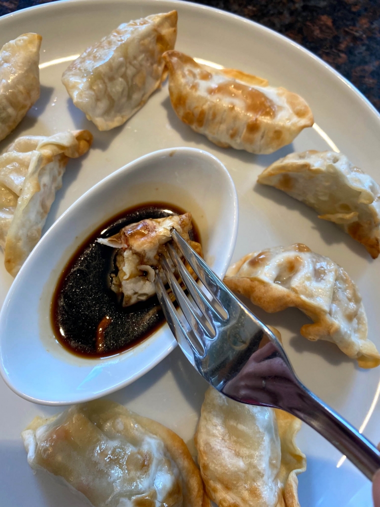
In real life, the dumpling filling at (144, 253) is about 5cm long.
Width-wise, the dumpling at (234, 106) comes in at 4cm.
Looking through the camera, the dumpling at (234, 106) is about 23cm away.
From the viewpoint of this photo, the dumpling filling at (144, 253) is 19cm away.
